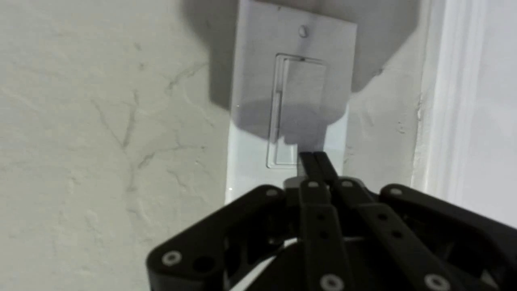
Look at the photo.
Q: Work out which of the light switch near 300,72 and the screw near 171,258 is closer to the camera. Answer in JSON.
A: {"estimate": "screw"}
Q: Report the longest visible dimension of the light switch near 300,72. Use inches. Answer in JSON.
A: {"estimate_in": 2.7}
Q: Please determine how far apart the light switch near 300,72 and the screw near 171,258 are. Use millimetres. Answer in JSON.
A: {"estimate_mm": 133}
